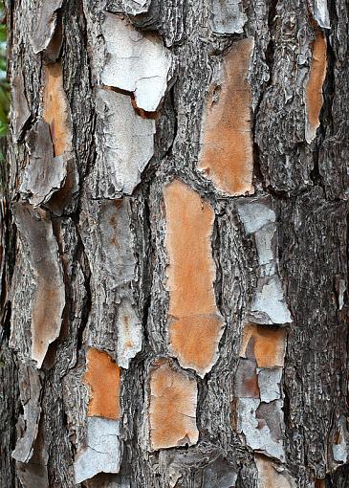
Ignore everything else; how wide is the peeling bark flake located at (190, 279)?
about 3.8 centimeters
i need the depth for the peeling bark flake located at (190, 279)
about 86.6 centimeters
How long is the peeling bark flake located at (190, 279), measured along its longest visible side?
about 16.0 centimeters
